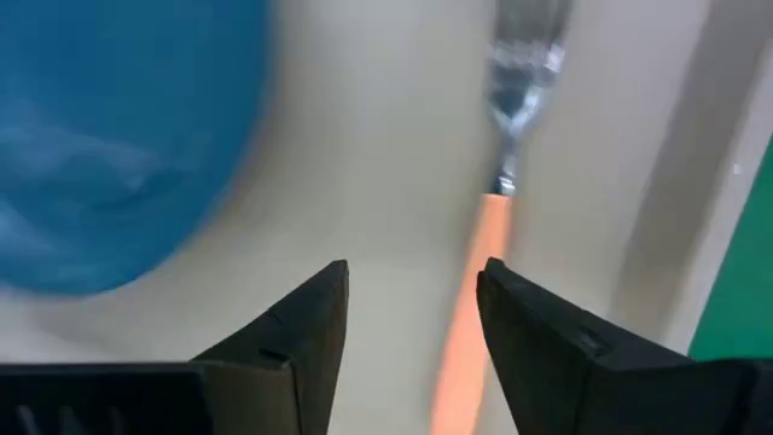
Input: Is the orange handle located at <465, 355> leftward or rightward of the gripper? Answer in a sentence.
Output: The orange handle located at <465, 355> is positioned to the gripper's right.
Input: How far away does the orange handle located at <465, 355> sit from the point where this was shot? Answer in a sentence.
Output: The orange handle located at <465, 355> has a depth from the camera of 17.5 cm.
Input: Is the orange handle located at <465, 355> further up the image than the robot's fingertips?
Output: No.
